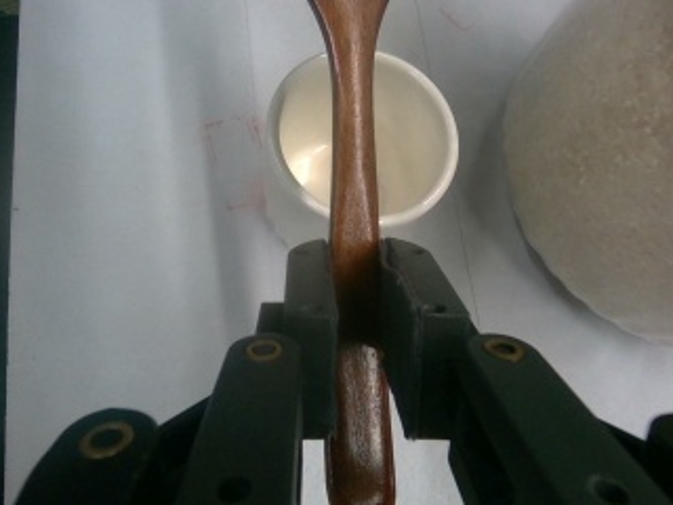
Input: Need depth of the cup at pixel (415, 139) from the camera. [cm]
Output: 16.4 cm.
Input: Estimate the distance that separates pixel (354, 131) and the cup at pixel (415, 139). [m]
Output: 0.075 m.
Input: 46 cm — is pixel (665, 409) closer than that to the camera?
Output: Yes.
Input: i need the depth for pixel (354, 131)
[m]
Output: 0.095 m.
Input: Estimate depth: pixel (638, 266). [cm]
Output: 15.8 cm.
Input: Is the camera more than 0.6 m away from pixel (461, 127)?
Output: No.
